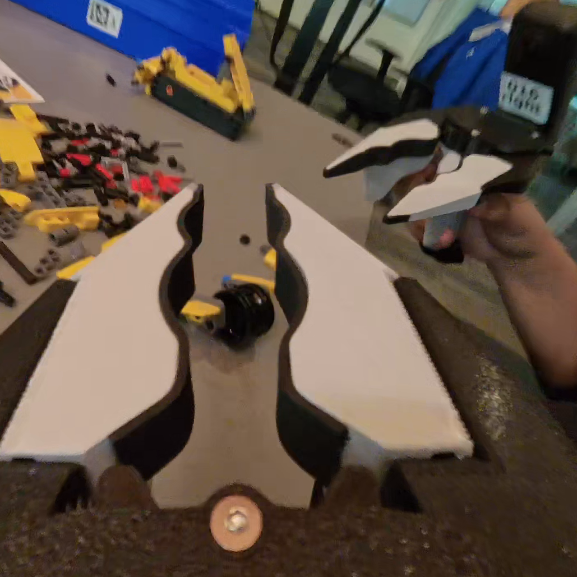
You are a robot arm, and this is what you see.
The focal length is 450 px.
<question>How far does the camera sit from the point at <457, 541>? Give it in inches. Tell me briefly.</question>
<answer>It's about 2.2 in away.</answer>
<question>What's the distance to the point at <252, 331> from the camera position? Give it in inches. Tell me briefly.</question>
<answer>About 9.3 in from the camera.</answer>
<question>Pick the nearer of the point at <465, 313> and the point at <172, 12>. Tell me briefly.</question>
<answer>It looks like the point at <172, 12> is nearer.</answer>
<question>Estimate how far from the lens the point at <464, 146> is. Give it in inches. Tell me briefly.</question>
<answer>13.3 in, roughly.</answer>
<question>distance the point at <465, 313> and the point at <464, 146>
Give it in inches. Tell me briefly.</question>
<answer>It comes to 74.4 in.</answer>
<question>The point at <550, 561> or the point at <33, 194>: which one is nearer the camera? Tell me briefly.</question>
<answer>I'd say the point at <550, 561>.</answer>
